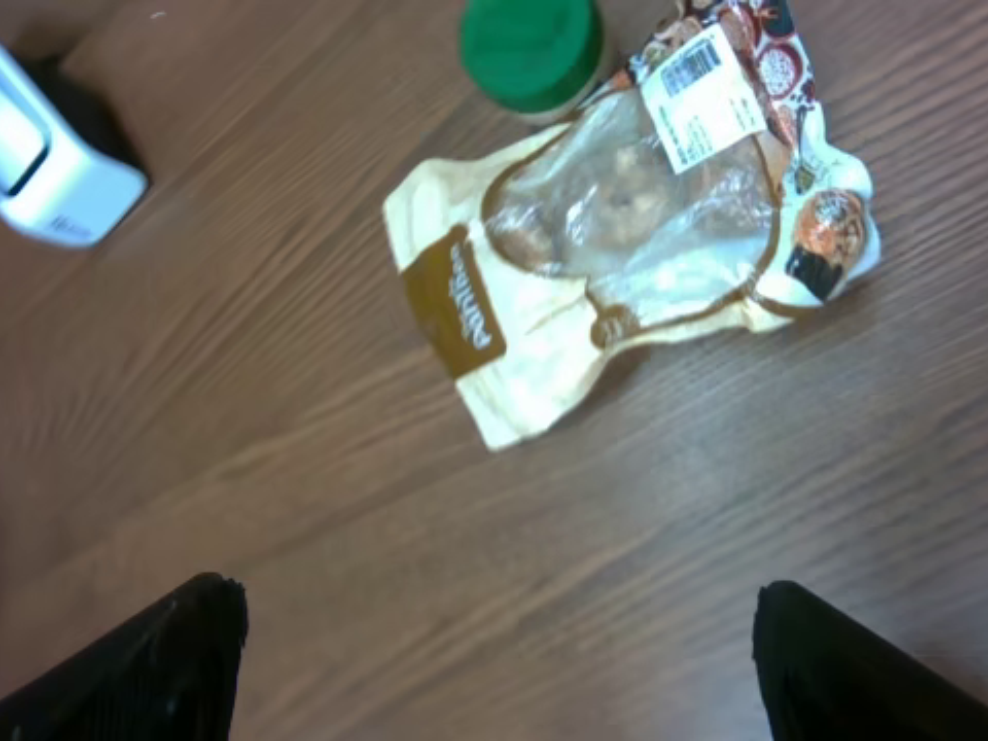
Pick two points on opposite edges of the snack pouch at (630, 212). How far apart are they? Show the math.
Real span ≈ 21.6 cm
Endpoints: (417, 316), (825, 119)
Apparent span = sqrt((825 - 417)^2 + (316 - 119)^2) = 453 px
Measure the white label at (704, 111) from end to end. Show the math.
Real span ≈ 4.7 cm
Endpoints: (675, 53), (723, 149)
Apparent span = sqrt((723 - 675)^2 + (149 - 53)^2) = 107 px
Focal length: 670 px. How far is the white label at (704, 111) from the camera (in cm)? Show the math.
Distance from the camera = focal length * real span / apparent span = 670 * 4.7 / 107 = 29.4 cm
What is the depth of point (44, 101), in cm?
46.6
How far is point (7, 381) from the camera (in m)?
0.60
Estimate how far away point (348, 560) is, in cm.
45.3
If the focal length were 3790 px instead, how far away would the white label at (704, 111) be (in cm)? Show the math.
Distance from the camera = focal length * real span / apparent span = 3790 * 4.7 / 107 = 166.5 cm
